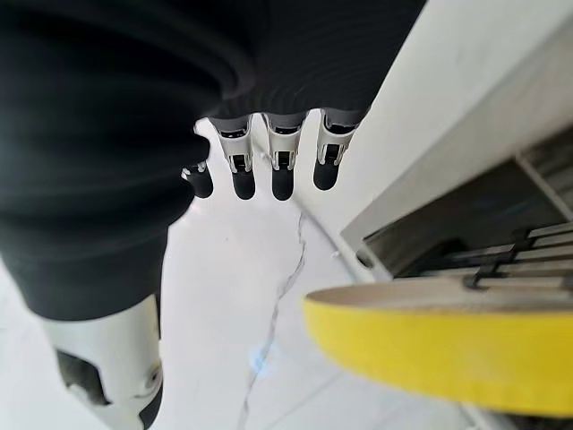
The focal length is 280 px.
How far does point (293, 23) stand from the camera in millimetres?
63

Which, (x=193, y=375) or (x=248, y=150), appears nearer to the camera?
(x=248, y=150)

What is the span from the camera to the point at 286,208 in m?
0.501

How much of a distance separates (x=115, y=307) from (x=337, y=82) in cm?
8.6

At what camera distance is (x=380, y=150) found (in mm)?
260

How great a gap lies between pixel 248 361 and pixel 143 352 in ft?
1.521

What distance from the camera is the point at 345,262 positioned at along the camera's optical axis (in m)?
0.488

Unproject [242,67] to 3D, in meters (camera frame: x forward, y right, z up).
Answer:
(0.068, -0.007, 0.039)

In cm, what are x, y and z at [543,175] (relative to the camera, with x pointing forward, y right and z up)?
(13.0, 12.5, 2.5)

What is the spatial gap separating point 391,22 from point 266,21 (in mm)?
30

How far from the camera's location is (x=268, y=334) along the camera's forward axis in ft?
1.629

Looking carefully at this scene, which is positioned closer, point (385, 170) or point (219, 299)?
point (385, 170)

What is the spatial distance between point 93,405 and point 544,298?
0.527 feet

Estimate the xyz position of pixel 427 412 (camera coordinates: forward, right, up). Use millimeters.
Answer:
(428, 233, -277)

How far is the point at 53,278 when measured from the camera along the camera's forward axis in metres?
0.061

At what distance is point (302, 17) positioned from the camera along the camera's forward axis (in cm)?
6.1

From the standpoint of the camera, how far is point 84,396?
0.072 m

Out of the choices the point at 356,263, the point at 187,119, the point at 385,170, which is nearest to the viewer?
the point at 187,119

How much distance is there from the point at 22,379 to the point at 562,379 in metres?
0.657

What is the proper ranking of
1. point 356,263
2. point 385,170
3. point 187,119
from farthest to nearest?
point 356,263 → point 385,170 → point 187,119

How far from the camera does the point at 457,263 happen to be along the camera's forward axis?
22.9cm

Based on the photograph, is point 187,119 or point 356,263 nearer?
point 187,119

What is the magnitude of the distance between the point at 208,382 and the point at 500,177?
51.6 cm
